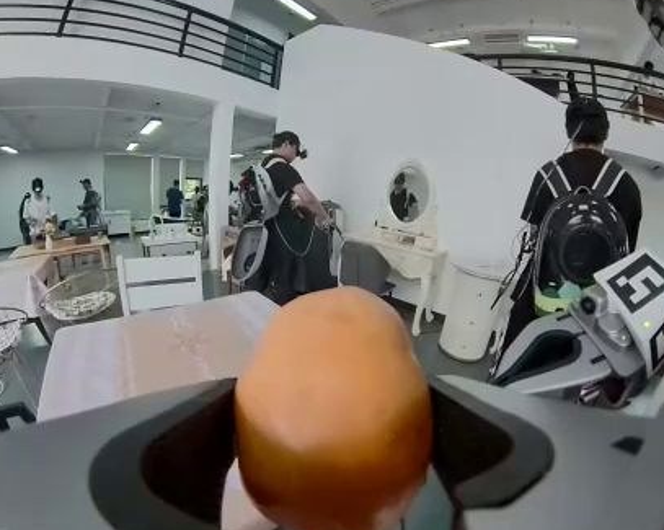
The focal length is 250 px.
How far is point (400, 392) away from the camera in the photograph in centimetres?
9.0

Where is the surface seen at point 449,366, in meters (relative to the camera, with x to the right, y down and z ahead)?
(0.918, 0.797, 1.749)

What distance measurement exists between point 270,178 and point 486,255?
2.017 metres

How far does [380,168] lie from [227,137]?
2157 mm

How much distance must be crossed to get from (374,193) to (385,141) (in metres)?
0.604

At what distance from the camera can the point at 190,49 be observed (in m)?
2.356

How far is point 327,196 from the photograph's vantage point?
10.335 feet

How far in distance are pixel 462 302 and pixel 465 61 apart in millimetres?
2335

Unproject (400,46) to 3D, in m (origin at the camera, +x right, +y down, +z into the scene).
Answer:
(0.773, -2.472, 2.174)

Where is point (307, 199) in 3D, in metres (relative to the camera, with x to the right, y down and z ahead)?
(-0.185, -0.492, 1.809)

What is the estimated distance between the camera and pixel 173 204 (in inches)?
196.95

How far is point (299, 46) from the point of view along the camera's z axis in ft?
9.942

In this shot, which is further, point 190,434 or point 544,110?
point 544,110

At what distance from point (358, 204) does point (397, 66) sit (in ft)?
5.541

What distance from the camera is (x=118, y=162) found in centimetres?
459.0

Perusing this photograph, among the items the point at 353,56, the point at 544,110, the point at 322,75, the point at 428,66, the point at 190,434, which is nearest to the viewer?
the point at 190,434

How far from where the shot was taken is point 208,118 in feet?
12.112

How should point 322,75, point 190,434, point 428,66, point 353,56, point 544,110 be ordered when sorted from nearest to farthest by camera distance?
point 190,434, point 544,110, point 428,66, point 353,56, point 322,75

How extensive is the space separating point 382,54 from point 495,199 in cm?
211.0

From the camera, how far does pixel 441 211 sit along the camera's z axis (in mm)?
2303

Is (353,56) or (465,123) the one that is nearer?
(465,123)

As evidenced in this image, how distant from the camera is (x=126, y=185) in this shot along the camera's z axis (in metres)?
4.871
